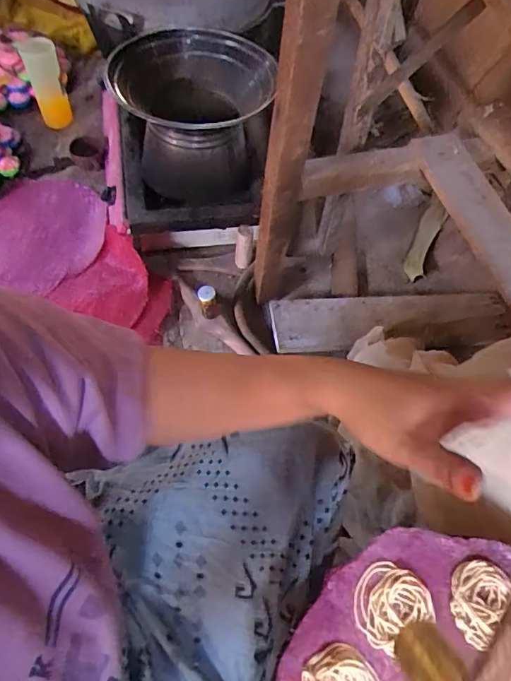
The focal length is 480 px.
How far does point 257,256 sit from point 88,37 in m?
1.00

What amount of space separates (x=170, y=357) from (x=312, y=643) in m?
0.27

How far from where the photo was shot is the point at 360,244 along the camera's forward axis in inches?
48.04

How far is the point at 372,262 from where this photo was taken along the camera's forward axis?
118.3cm

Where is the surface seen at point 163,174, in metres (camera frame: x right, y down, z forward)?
(-0.196, -0.354, 1.023)

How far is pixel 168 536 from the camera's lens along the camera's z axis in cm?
48.0

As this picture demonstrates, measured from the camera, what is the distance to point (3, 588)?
24.9 cm

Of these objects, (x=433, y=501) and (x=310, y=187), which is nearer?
(x=433, y=501)

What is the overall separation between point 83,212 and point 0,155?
0.804ft

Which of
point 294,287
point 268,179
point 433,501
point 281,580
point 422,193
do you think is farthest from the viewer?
point 422,193

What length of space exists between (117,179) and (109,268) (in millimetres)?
204

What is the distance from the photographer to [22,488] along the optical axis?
259 mm

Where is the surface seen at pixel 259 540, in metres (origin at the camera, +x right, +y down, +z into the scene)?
(0.004, 0.197, 0.478)

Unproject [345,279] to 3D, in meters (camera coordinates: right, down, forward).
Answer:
(0.217, -0.147, 1.151)

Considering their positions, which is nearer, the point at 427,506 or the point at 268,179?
the point at 427,506

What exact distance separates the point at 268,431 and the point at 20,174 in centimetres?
101.7

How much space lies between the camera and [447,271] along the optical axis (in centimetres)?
118.5

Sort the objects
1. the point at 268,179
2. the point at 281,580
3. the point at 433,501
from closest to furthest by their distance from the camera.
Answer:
the point at 281,580, the point at 433,501, the point at 268,179

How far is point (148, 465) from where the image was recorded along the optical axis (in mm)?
550

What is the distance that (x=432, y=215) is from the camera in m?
1.31

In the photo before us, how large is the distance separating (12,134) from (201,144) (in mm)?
627

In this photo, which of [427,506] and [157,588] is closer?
[157,588]

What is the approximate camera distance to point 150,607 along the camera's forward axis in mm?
478
